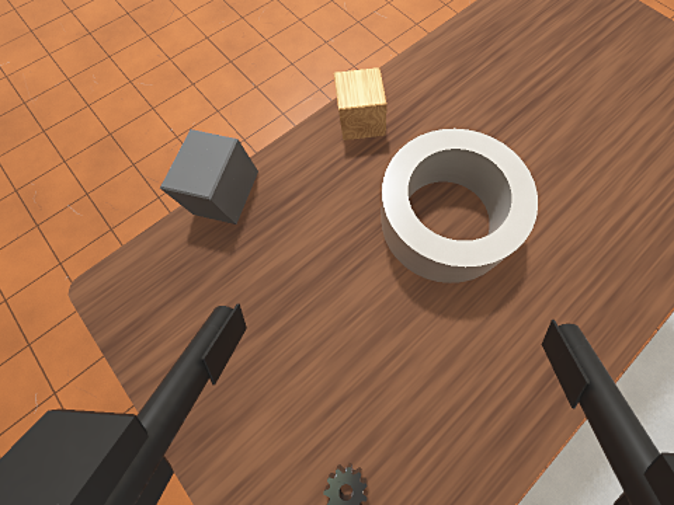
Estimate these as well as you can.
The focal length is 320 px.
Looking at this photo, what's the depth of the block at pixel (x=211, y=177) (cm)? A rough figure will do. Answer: The depth of the block at pixel (x=211, y=177) is 25 cm.
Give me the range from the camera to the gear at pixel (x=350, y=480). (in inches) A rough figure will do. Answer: The z-distance from the camera to the gear at pixel (x=350, y=480) is 8 in.
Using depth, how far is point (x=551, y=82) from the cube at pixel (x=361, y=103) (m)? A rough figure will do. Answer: The distance from point (x=551, y=82) to the cube at pixel (x=361, y=103) is 0.21 m.
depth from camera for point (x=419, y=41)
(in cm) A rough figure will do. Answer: From where the picture was taken, point (x=419, y=41) is about 34 cm away.
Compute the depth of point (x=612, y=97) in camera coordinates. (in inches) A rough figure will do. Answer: The depth of point (x=612, y=97) is 11 in.
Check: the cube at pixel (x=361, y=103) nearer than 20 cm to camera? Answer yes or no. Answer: No
